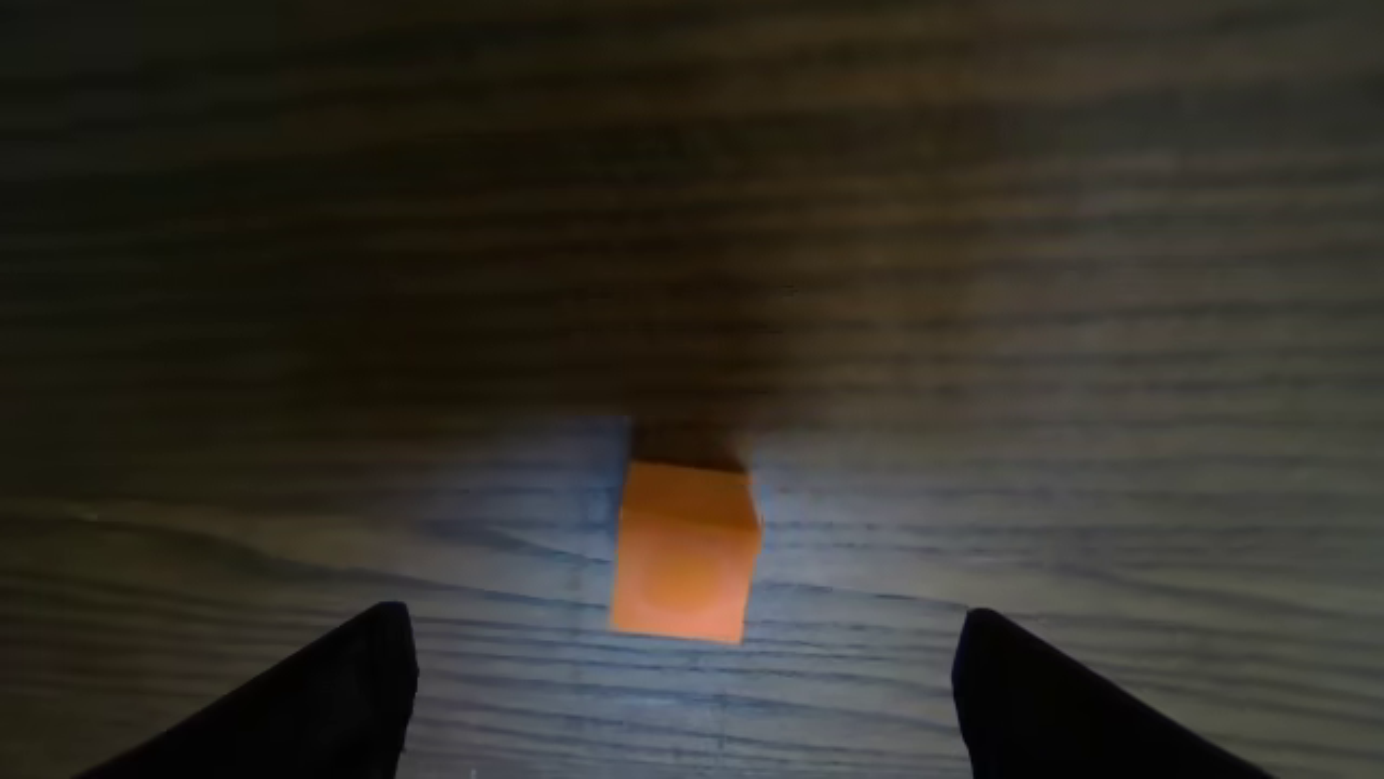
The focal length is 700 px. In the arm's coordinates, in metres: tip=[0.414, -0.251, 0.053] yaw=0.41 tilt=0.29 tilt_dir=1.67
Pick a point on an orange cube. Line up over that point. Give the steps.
Orange cube: at (688, 520)
Where the gripper would land: (673, 552)
Error right in the image ≈ 0.002 m
Error up in the image ≈ 0.006 m
Image right, in the arm's axes = (cos(yaw), sin(yaw)) = (cos(0.41), sin(0.41)) = (0.917, 0.399)
Image up, in the arm's axes = (-sin(yaw), cos(yaw)) = (-0.399, 0.917)
Move = error right * image right + error up * image up = 0.002 * (0.917, 0.399) + 0.006 * (-0.399, 0.917) = (-0.001, 0.006) m
New position = tip + move = (0.414, -0.251) + (-0.001, 0.006) = (0.413, -0.245) m
Distance to move = sqrt((-0.001)^2 + 0.006^2) = 0.006 m
Lined up before moving (within 0.02 m)? 0.006 < 0.02, so yes
